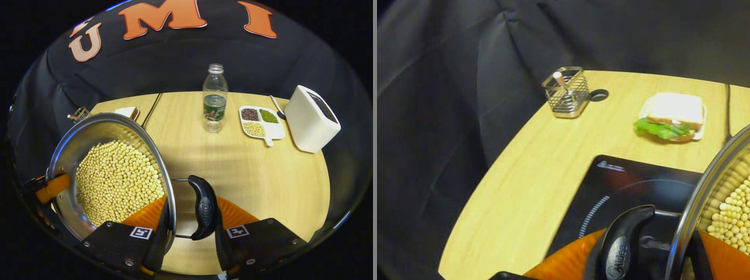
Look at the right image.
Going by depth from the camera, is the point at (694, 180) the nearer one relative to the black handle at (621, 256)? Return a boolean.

False

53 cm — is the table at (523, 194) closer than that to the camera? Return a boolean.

True

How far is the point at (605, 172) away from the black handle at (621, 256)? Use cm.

21.1 cm

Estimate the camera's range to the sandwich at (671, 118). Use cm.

34.4 cm

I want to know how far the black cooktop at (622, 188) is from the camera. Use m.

0.276 m

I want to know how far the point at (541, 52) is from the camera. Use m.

0.796 m

